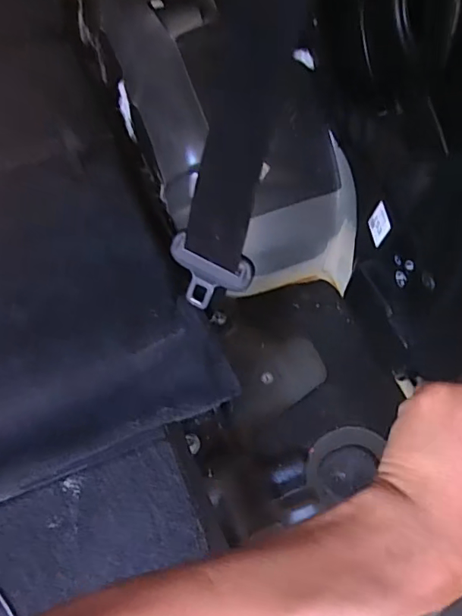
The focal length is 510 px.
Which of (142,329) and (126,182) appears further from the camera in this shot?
(126,182)

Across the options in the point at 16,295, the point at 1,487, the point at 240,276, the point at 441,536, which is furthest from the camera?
the point at 16,295

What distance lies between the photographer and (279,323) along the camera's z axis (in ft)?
2.284

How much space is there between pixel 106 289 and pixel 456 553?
1.400ft

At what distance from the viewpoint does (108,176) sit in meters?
0.648

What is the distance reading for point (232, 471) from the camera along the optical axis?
59.0 cm

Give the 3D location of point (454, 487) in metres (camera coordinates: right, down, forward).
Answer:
(0.098, 0.079, 0.222)

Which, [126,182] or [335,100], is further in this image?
[126,182]

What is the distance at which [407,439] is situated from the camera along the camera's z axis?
0.245m

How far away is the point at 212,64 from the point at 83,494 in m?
0.490

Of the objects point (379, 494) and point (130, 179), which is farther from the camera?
point (130, 179)

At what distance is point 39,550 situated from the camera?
0.442 m

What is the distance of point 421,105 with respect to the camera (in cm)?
40.2

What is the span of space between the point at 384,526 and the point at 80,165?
55.3 centimetres

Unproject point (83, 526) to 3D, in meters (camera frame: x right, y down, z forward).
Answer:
(-0.132, 0.196, 0.452)

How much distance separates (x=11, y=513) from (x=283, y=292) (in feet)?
1.421

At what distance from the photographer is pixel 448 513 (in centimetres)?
21.8

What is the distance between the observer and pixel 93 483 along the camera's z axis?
18.47 inches

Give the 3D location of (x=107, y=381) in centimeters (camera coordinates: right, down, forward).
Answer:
(-12.6, 7.5, 51.5)

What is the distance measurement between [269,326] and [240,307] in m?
0.049

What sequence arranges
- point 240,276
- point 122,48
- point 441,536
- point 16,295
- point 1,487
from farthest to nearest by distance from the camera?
1. point 122,48
2. point 16,295
3. point 1,487
4. point 240,276
5. point 441,536

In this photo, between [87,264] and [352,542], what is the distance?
42.9 cm

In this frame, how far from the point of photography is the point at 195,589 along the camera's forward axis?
0.655ft
